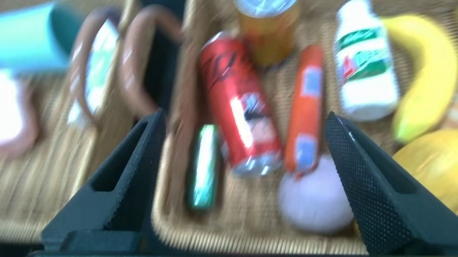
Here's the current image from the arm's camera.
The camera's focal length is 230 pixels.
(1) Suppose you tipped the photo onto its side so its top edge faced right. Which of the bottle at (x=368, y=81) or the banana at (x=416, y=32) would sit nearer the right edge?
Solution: the banana
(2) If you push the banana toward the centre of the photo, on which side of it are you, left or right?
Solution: right
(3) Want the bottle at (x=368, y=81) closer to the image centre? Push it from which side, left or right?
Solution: right
